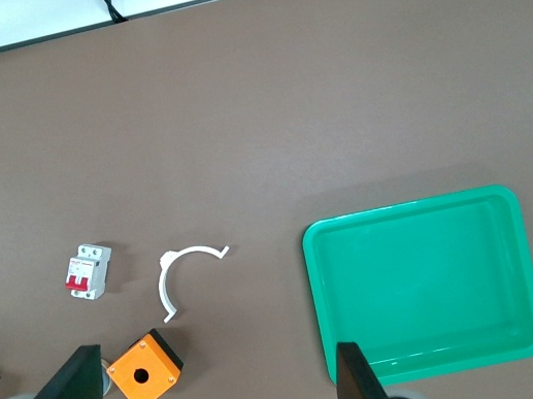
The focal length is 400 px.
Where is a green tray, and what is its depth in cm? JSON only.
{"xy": [425, 281], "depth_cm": 61.9}
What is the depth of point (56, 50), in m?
0.637
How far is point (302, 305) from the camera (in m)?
0.626
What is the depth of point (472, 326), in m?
0.616
